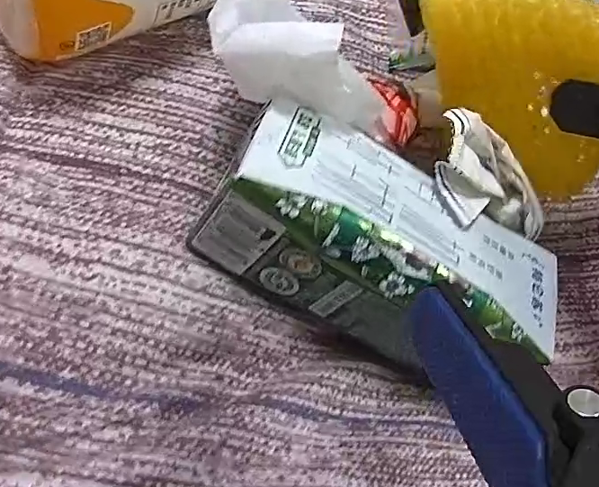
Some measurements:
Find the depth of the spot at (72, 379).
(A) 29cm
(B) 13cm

B

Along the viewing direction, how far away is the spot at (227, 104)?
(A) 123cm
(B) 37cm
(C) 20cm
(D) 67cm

C

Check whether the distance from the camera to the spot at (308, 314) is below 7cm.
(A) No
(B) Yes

A

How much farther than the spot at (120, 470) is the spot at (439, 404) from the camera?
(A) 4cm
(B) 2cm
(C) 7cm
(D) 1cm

C

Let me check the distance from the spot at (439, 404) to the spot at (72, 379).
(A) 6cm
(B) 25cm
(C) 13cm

C

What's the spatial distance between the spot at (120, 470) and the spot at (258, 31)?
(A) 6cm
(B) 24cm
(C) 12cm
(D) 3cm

C

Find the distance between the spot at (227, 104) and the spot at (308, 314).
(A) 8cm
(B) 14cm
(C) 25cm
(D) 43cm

A

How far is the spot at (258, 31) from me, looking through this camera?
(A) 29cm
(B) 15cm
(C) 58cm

B

